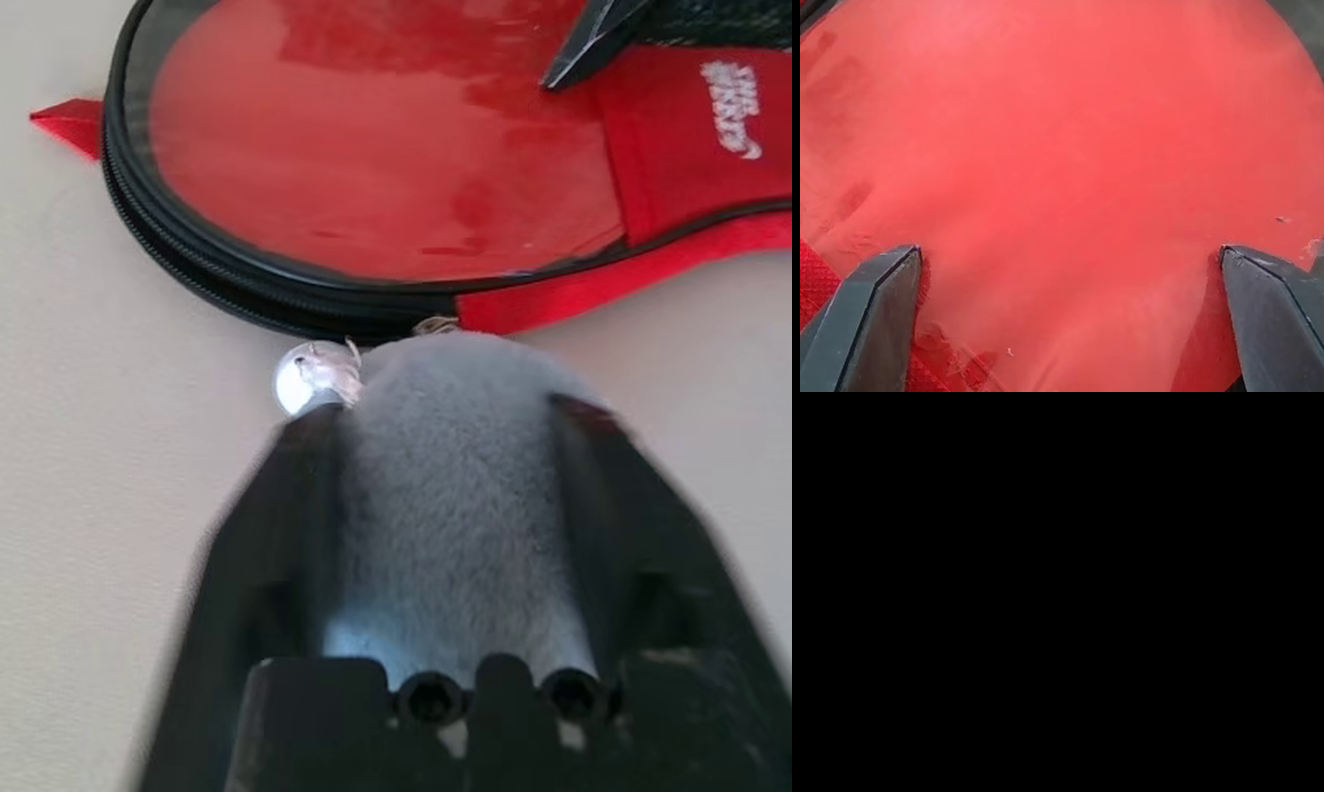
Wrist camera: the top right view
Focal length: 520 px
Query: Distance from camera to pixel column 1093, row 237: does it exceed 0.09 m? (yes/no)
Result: yes
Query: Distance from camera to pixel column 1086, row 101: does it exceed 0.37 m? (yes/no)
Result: no
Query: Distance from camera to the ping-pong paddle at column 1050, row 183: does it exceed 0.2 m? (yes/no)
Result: no
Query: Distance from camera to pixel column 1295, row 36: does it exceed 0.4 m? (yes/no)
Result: no
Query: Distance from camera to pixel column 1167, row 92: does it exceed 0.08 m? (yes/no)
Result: yes
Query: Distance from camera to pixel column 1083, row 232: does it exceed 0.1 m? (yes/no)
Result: yes
